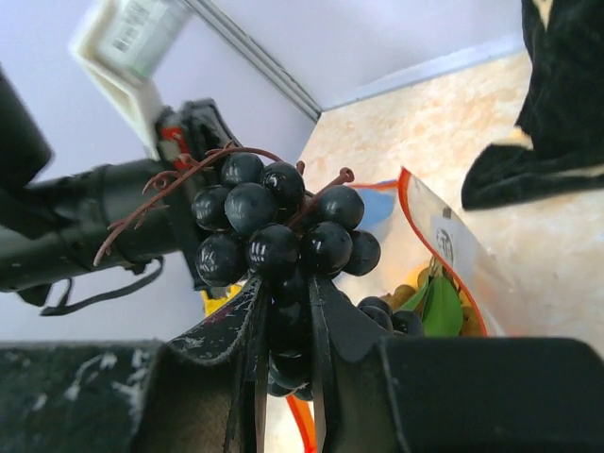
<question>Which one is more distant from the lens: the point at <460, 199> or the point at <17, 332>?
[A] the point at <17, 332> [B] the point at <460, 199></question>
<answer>A</answer>
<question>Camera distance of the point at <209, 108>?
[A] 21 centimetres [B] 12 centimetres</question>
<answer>A</answer>
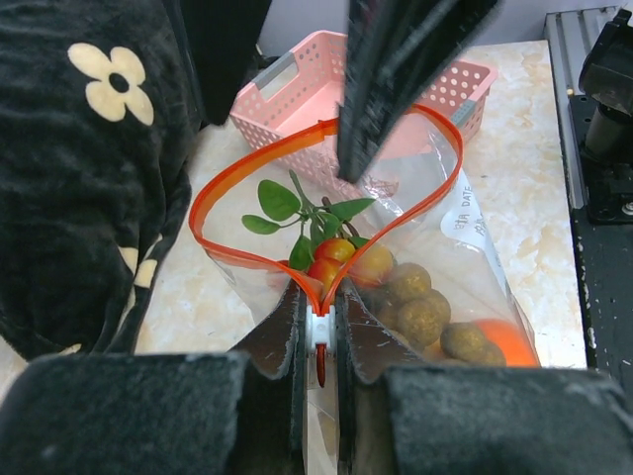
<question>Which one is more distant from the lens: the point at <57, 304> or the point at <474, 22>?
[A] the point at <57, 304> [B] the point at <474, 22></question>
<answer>A</answer>
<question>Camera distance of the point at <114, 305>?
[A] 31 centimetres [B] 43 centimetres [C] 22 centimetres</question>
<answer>B</answer>
